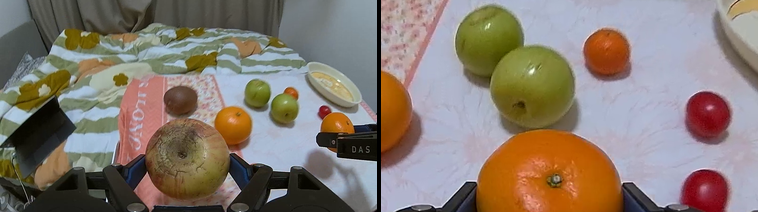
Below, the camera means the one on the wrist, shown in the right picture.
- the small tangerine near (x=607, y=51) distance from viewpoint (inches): 11
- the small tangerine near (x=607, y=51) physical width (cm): 4
